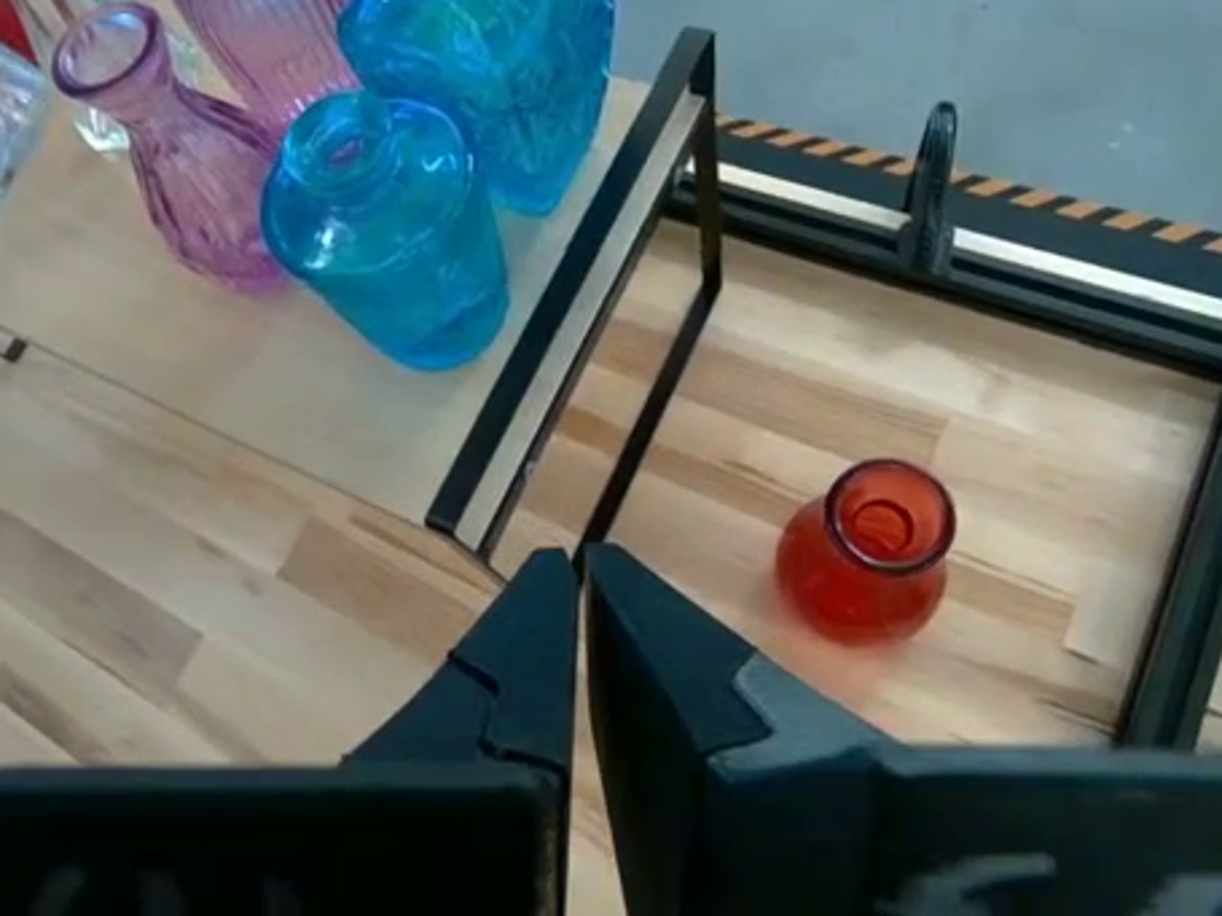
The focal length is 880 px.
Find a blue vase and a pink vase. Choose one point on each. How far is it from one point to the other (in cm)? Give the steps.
Blue vase: at (377, 213), depth ~ 24.5 cm
Pink vase: at (202, 149), depth ~ 29.3 cm
Difference in the image plane ~ 7.4 cm
Depth difference = 29.3 - 24.5 = 4.8 cm
Total distance = sqrt(difference in the image plane**2 + depth difference**2) = sqrt(7.4**2 + 4.8**2) = 8.8 cm
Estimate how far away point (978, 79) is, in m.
1.431
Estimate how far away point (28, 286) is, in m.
0.388
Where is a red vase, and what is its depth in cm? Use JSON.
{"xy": [860, 557], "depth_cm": 30.6}
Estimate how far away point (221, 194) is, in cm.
30.3
